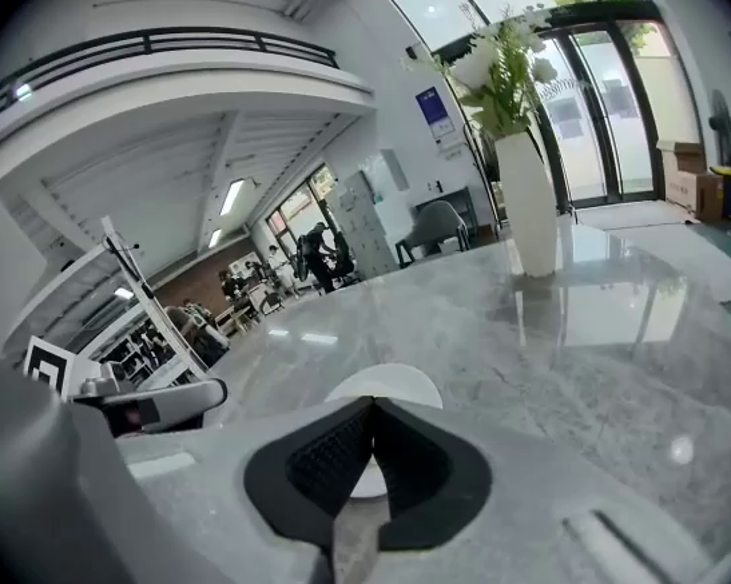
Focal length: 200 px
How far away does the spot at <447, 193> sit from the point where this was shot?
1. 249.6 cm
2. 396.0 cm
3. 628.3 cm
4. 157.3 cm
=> 1
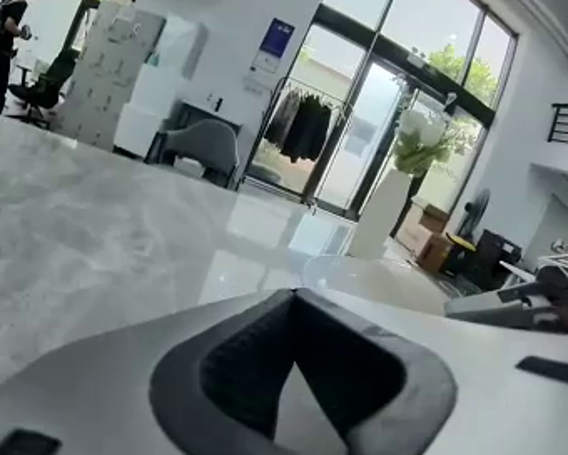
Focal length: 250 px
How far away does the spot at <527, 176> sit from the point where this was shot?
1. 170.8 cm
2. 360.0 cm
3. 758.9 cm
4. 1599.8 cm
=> 2
